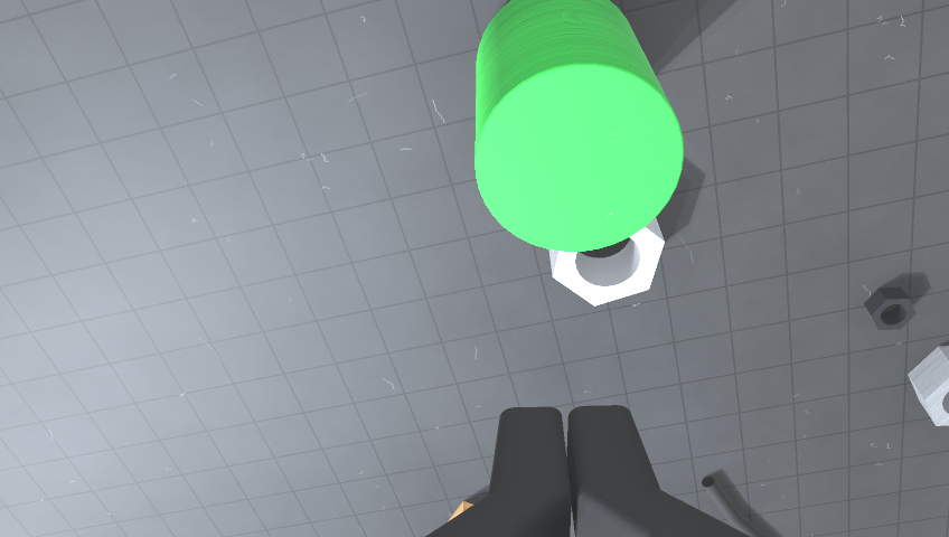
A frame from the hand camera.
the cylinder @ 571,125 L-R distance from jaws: Right by 11 mm
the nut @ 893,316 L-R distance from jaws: Right by 162 mm
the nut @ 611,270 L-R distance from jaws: Right by 39 mm
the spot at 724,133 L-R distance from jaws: Right by 78 mm
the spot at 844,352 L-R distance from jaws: Right by 149 mm
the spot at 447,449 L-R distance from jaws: Left by 29 mm
